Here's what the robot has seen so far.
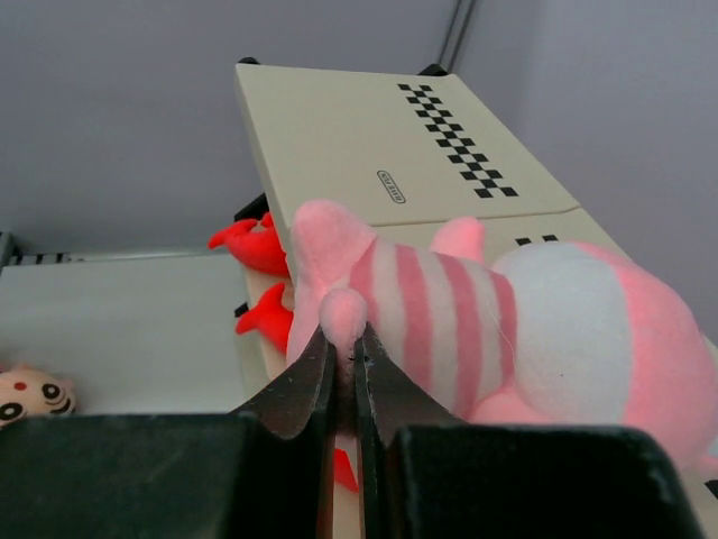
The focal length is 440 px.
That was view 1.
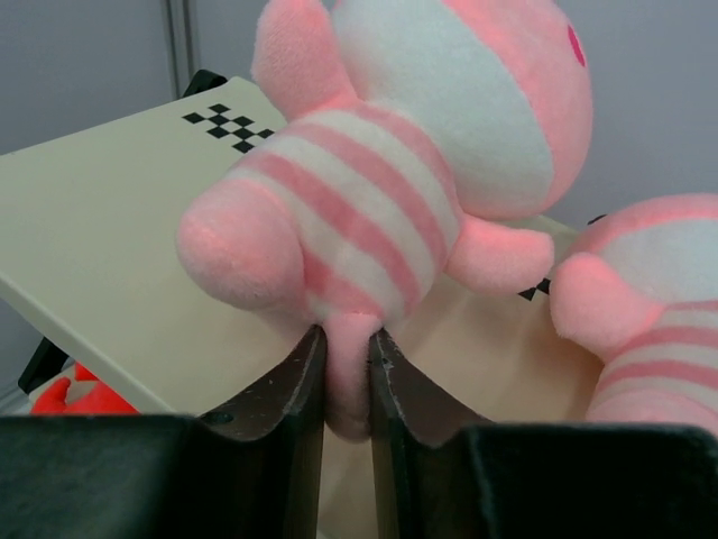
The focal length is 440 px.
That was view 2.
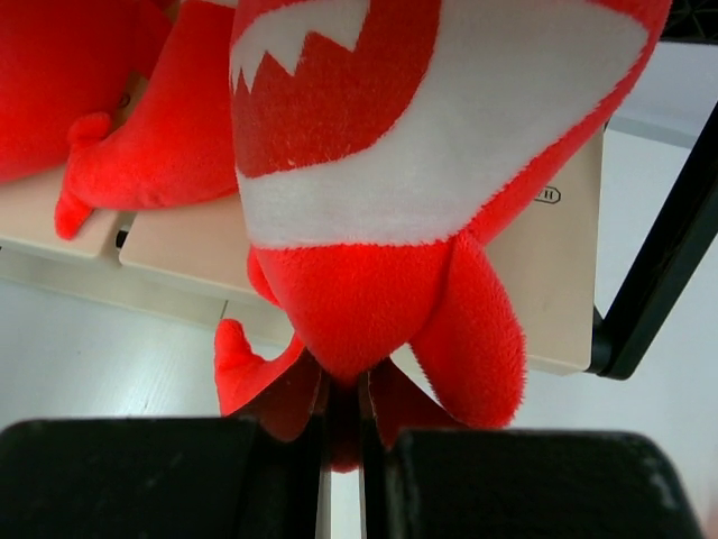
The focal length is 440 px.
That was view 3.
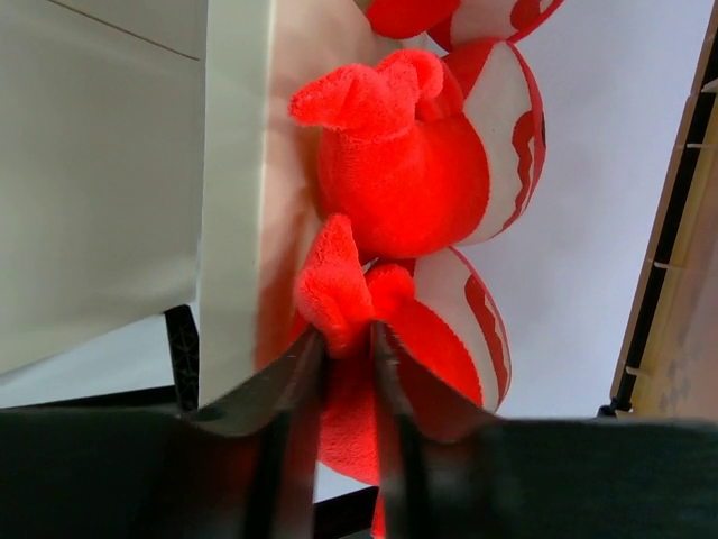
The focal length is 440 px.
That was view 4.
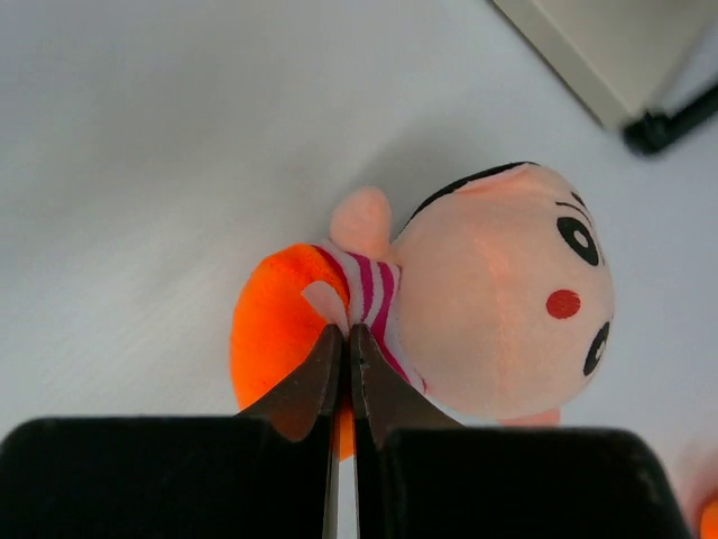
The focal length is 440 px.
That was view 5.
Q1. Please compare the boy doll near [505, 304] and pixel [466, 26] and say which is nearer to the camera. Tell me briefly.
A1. The boy doll near [505, 304] is nearer.

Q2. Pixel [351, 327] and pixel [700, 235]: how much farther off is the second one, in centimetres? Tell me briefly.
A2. by 17.3 cm

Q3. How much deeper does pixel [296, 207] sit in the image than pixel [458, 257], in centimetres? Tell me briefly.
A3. by 9.6 cm

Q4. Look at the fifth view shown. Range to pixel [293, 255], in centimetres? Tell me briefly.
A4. Approximately 15.7 cm.

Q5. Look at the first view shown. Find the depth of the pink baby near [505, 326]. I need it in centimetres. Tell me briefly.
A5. 17.4 cm from the camera.

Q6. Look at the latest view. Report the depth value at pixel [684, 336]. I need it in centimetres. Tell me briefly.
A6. 31.0 cm, roughly.

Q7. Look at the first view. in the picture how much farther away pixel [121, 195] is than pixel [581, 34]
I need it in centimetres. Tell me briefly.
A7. My estimate is 26.2 cm.

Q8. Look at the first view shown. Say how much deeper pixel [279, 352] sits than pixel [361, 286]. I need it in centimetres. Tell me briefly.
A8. Estimated 27.4 cm.

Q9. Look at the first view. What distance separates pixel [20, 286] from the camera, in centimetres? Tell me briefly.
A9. Roughly 68.9 cm from the viewpoint.

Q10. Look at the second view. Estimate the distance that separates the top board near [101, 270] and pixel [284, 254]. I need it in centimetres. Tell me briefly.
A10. About 13.1 cm, straight-line.

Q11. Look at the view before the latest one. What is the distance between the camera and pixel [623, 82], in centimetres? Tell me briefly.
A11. Looks like 41.6 cm.

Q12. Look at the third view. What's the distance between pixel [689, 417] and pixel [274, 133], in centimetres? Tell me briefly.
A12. 50.1 cm

